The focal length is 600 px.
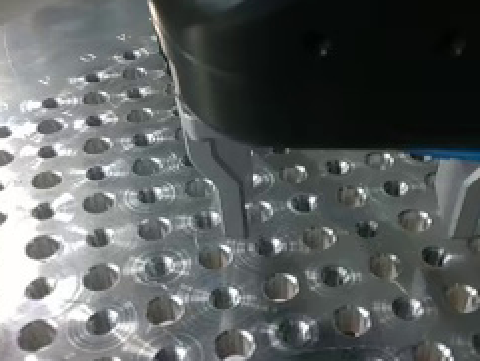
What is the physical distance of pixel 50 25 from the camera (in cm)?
26.6

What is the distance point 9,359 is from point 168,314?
0.04 metres

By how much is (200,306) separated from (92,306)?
0.03 metres

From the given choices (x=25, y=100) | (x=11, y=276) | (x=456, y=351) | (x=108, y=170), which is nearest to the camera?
(x=456, y=351)

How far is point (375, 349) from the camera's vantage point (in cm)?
13.6

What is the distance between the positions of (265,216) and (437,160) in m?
0.06

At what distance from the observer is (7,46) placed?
9.93 inches

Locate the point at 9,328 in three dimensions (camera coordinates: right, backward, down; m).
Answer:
(-0.053, -0.148, 0.034)

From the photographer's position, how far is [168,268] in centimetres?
15.9

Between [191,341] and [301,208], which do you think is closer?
[191,341]

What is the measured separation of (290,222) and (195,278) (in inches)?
1.24

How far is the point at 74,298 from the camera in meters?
0.15

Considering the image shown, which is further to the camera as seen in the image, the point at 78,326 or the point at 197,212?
the point at 197,212

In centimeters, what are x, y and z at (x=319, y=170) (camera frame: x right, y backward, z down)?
(2.5, -18.6, -0.3)

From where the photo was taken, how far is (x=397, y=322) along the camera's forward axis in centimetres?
14.1

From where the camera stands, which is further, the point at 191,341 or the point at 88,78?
the point at 88,78

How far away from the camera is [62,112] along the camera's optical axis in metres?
0.21

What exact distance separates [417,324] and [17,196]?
118mm

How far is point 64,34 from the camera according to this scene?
0.26 meters

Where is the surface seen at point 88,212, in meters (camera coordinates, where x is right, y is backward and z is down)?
(-0.042, -0.177, 0.009)

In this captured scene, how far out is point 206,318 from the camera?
14.6cm

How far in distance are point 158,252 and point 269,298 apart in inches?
1.32

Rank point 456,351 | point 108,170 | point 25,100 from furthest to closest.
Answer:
point 25,100 > point 108,170 > point 456,351
